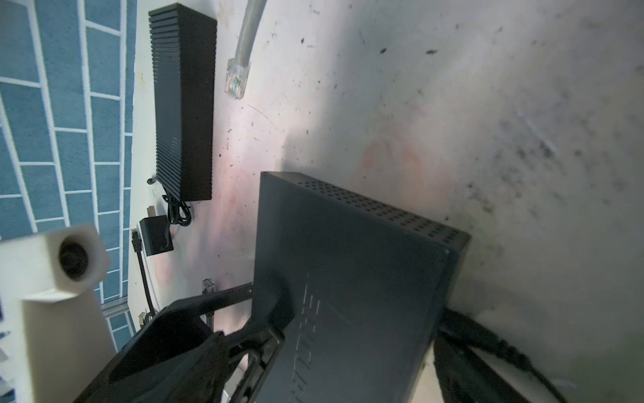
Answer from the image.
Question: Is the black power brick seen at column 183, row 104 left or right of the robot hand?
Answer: left

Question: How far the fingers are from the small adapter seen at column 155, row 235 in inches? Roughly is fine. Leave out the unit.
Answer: 13

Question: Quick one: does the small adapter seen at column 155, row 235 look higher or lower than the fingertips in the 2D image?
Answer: higher

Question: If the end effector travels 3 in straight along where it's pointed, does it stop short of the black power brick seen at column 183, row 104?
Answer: yep

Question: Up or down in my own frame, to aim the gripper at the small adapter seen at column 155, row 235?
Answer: down

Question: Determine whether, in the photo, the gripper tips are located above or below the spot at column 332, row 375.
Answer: above

